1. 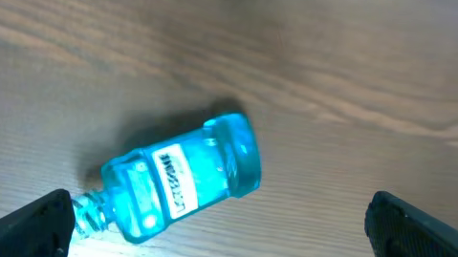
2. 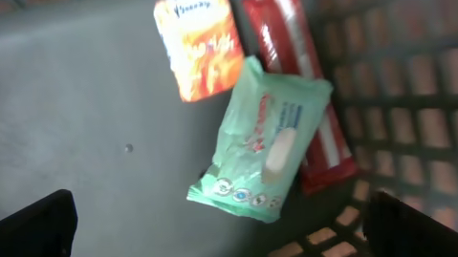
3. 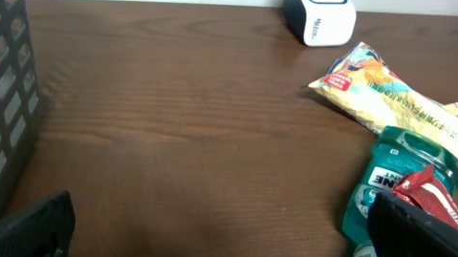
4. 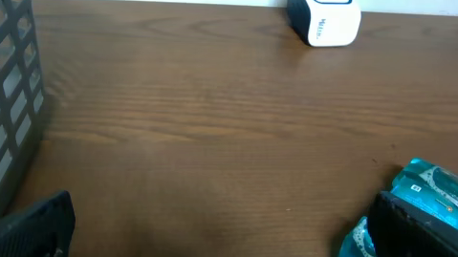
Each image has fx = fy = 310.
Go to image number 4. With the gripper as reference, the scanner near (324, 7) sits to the right.
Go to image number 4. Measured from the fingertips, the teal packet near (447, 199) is 0.184 metres away.
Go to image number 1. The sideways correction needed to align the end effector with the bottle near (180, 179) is 0.031 metres to the left.
